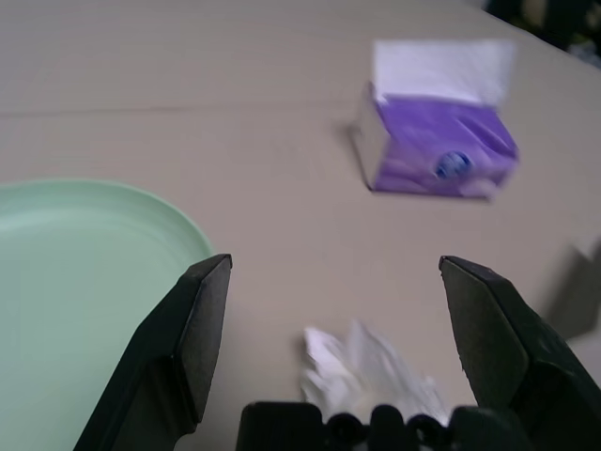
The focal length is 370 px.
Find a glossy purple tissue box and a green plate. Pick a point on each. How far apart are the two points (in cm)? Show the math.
Glossy purple tissue box: at (420, 145), depth: about 28.7 cm
Green plate: at (95, 251), depth: about 21.4 cm
Gap across the image: about 23.0 cm
Depth gap = 28.7 - 21.4 = 7.3 cm
Straight-line distance = sqrt(gap across the image^2 + depth gap^2) = sqrt(23.0^2 + 7.3^2) = 24.1 cm
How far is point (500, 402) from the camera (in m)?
0.080
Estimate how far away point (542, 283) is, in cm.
27.2
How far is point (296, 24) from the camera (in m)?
0.627
